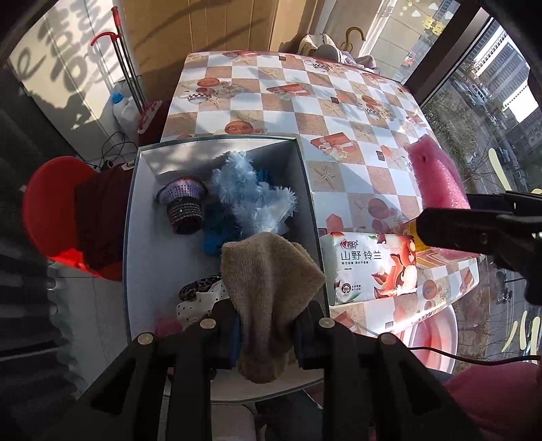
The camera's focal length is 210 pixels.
**What's the distance to the spot at (201,338) from the camera position? Roughly is fine. Don't use digits.**
Seventy millimetres

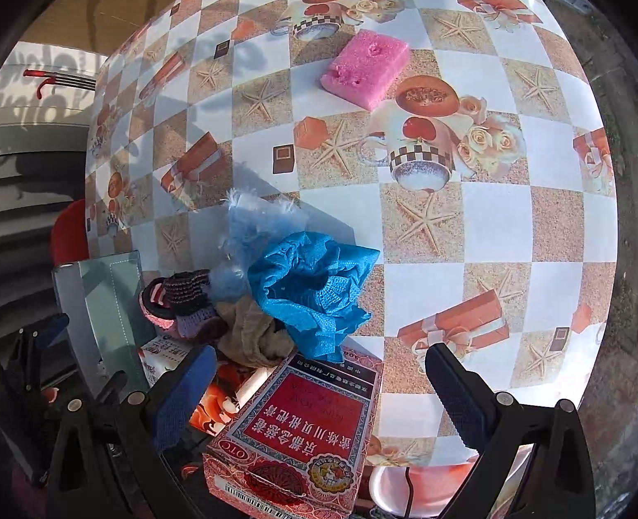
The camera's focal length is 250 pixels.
**What's the distance to the spot at (248,220) from the camera position? Roughly is fine. Don't use digits.**
One hundred eighty-one millimetres

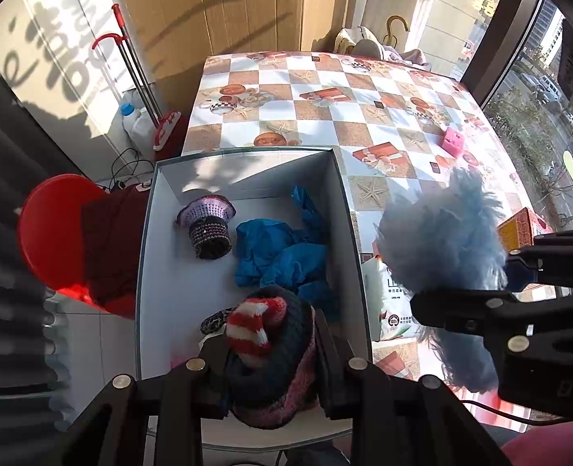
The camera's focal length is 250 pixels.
**What's the distance to the spot at (484,226) from the camera position? Roughly is fine. Don't use digits.**
Eighty-six millimetres

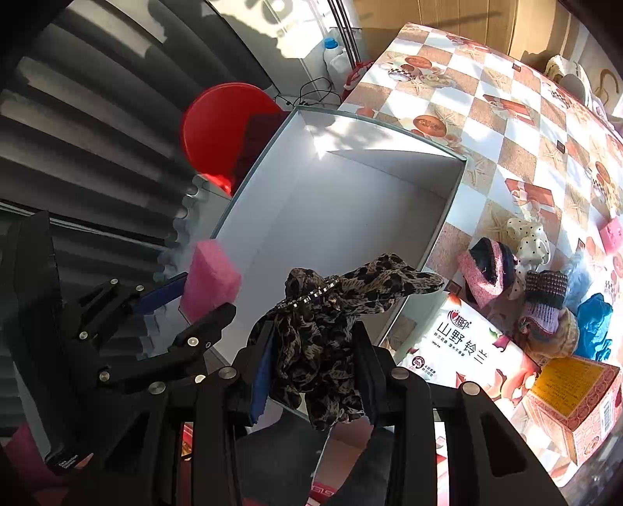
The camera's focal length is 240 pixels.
**What's the distance to the spot at (391,66) from the camera position? Roughly is fine. Don't use digits.**
Three hundred twelve millimetres

